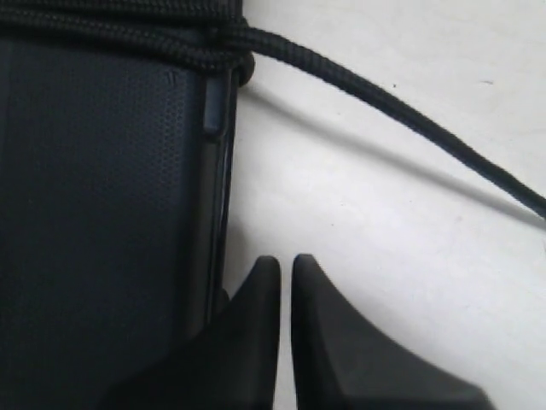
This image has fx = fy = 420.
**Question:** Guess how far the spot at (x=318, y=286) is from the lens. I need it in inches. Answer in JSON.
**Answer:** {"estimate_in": 3.7}

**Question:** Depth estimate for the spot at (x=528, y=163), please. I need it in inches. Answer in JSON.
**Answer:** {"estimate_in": 7.3}

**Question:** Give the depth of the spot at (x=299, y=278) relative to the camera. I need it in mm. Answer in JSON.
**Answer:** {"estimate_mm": 100}

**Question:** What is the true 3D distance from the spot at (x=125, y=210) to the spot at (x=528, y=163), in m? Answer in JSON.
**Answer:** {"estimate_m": 0.168}

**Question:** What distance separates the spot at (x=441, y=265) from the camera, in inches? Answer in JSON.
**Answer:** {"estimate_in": 7.2}

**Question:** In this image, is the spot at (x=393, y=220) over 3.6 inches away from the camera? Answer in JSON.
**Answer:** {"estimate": true}

